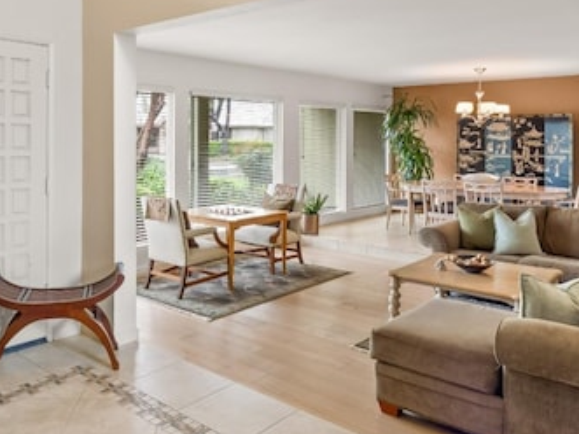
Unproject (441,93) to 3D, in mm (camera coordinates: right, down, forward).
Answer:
(2696, -2244, 10180)

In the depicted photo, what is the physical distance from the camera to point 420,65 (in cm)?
782

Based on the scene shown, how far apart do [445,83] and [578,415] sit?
324 inches

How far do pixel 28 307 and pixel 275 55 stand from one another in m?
4.60

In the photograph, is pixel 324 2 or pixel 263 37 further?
pixel 263 37

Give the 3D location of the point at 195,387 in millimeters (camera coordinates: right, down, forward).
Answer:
(-549, 950, 3309)

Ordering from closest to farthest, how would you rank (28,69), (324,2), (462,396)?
(462,396) → (28,69) → (324,2)

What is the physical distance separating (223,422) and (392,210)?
796 cm

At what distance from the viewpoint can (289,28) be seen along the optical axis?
5.30 m

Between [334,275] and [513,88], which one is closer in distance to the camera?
[334,275]

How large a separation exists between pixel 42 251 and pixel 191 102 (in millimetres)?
3561

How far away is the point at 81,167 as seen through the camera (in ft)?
12.5

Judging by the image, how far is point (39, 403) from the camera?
119 inches

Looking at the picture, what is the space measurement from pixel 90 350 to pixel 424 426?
2.11 m

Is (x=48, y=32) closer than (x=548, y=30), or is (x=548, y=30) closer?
(x=48, y=32)

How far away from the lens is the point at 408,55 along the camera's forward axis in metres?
6.93

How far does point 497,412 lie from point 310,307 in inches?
93.0

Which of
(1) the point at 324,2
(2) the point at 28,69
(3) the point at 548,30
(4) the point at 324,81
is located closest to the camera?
(2) the point at 28,69

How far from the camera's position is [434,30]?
5520 mm

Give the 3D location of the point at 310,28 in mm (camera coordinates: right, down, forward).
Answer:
(200, -1840, 5335)

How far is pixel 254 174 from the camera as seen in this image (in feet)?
26.3

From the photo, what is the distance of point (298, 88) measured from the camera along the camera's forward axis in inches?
337

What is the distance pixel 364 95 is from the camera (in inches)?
399
